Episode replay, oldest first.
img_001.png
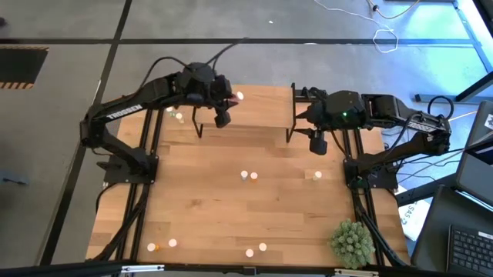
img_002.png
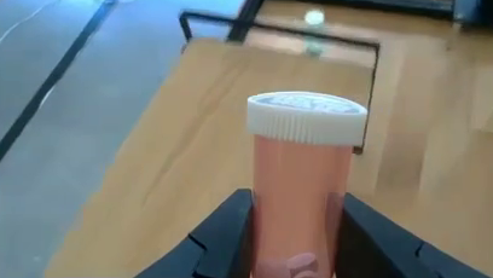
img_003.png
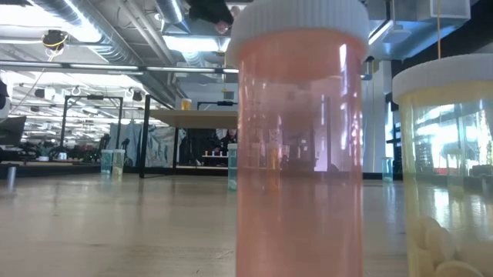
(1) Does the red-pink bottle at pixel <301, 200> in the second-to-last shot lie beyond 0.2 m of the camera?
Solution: No.
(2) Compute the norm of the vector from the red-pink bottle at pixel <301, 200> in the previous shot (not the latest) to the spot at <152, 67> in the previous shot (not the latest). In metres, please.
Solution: Somewhere around 1.694 m.
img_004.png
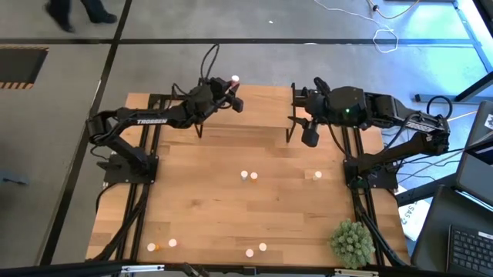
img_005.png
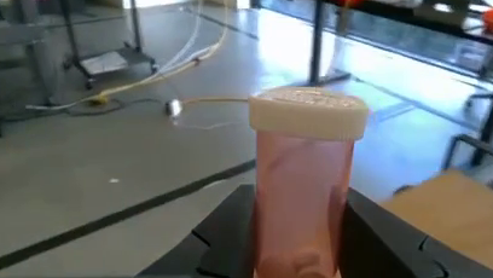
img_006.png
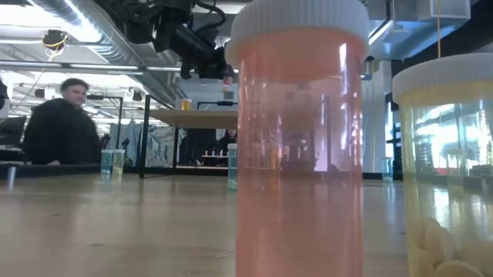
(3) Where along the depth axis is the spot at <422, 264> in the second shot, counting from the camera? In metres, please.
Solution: 0.063 m.
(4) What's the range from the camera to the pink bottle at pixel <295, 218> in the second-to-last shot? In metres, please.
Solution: The camera is 0.095 m from the pink bottle at pixel <295, 218> in the second-to-last shot.
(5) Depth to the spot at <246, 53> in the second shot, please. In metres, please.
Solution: Roughly 0.411 m.
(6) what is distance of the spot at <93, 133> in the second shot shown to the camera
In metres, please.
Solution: I'd estimate 1.564 m.
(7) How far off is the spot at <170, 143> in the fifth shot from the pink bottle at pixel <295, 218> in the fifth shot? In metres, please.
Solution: Close to 2.173 m.
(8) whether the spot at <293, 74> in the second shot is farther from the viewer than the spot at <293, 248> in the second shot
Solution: Yes.
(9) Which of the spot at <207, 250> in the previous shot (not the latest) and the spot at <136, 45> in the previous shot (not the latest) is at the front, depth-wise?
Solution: The spot at <207, 250> in the previous shot (not the latest).
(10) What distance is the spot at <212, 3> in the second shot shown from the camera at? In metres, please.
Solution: About 1.862 m from the camera.
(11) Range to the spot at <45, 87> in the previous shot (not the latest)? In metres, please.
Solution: Approximately 2.477 m.
